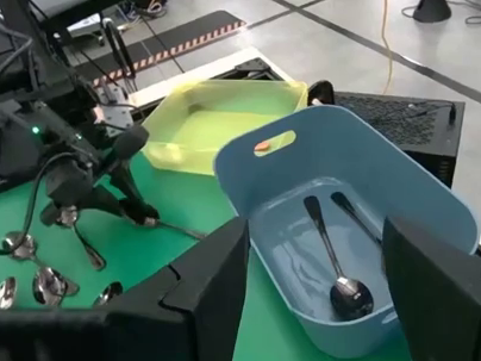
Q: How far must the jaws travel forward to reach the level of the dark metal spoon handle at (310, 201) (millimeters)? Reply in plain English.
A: Still 395 mm.
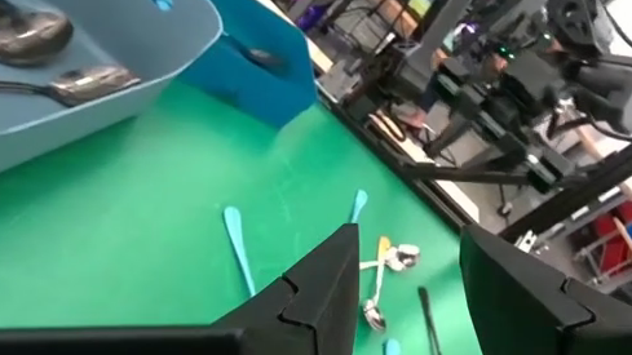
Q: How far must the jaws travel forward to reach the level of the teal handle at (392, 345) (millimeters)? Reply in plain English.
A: Still 262 mm.
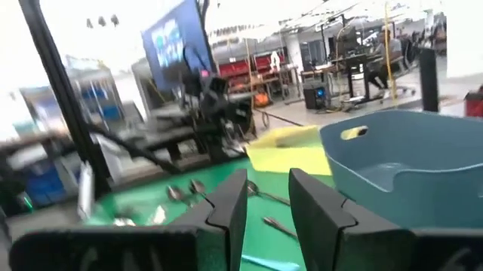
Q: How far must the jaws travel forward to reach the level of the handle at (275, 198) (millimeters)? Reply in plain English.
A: Still 309 mm.
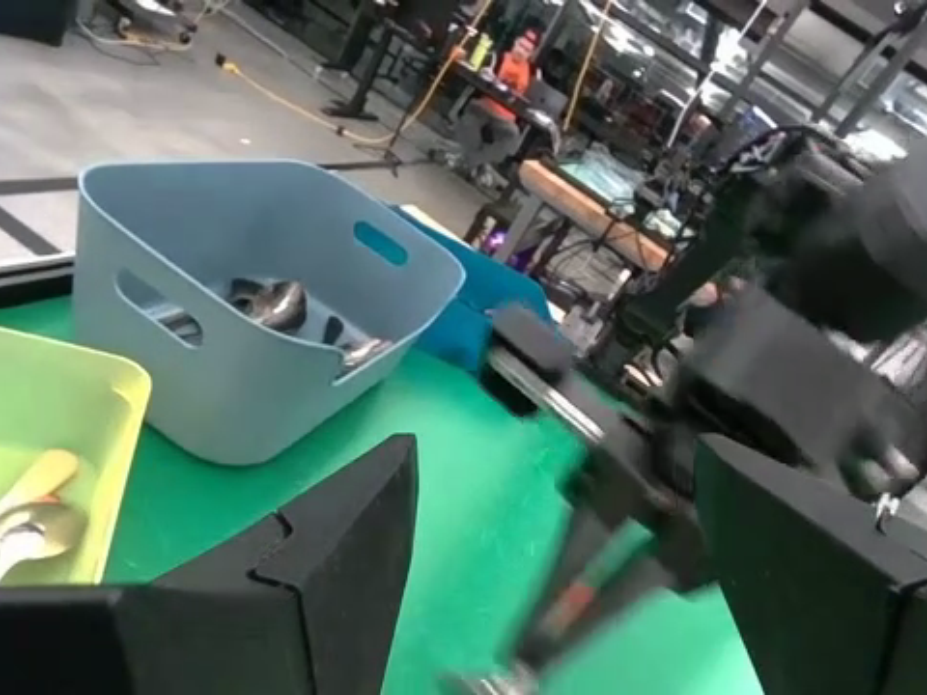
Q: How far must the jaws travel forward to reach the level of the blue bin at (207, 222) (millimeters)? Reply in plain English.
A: Still 378 mm.
